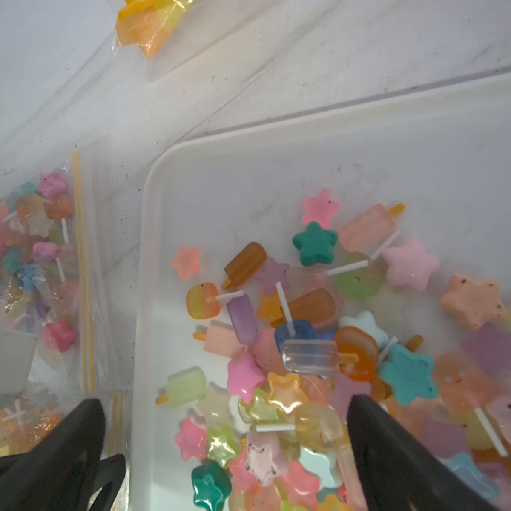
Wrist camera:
The white tray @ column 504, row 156, relative to the gripper: left side or right side? The white tray lies to the gripper's right.
Robot, how far up or down in your own frame do you need to shift to line up with the white tray? Looking through the wrist camera, the vertical separation between the gripper's forward line and the white tray is 6.3 centimeters up.
Question for the scene: gripper goes 3.5 centimeters ahead in its facing direction — is the white tray still beyond it? True or false? True.
